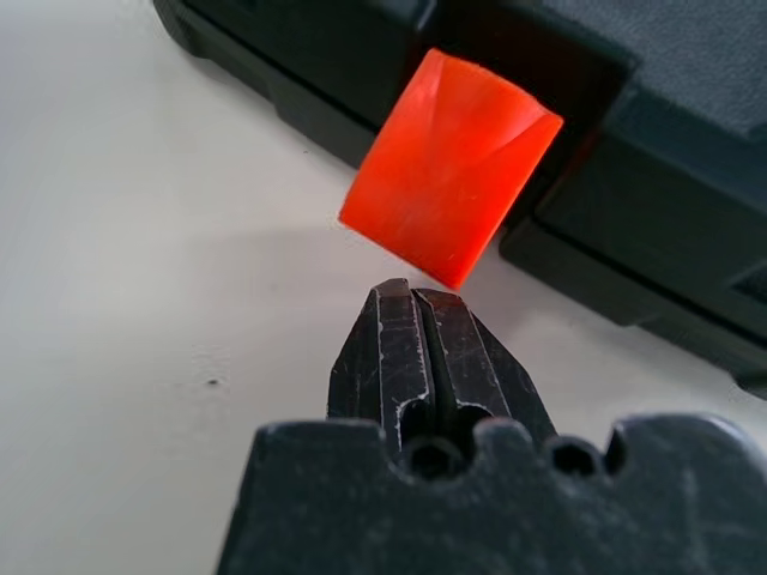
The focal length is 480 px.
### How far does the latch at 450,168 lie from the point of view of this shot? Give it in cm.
7.8 cm

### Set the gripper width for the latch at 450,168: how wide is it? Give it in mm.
26 mm

